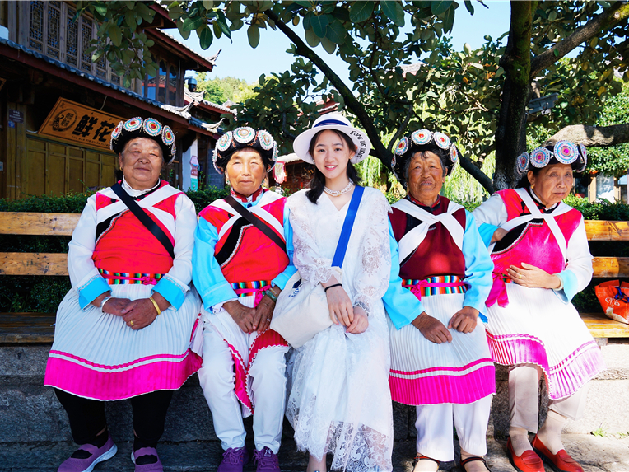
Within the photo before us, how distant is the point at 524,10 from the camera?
355 cm

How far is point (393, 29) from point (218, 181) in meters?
15.8

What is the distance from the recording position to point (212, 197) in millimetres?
4673

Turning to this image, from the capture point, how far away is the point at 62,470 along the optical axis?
239 centimetres

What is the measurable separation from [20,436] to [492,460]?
3038mm

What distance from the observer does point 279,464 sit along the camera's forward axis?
8.78 feet

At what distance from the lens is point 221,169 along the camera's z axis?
10.0 feet

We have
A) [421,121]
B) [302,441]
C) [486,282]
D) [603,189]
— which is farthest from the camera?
[603,189]

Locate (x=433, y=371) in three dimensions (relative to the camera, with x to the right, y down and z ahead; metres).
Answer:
(0.65, 0.75, 2.44)

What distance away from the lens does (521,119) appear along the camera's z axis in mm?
4116

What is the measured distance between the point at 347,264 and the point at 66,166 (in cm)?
927

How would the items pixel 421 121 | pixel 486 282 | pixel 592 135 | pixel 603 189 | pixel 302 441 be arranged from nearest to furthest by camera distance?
pixel 302 441 → pixel 486 282 → pixel 592 135 → pixel 421 121 → pixel 603 189

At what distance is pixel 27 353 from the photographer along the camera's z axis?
2926 millimetres

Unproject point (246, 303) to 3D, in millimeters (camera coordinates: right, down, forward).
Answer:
(-422, 419, 2722)

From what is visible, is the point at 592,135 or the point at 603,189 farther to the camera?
the point at 603,189

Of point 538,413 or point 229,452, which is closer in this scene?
point 229,452

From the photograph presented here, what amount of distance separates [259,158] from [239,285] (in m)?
0.84

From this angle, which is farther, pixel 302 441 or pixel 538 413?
pixel 538 413

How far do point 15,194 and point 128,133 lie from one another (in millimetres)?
7045

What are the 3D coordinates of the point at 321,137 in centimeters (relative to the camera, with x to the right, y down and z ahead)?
(4, -60, 265)

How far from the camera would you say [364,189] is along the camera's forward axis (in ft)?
8.91

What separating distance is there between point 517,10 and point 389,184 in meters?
10.6

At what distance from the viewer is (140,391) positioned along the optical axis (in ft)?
7.80
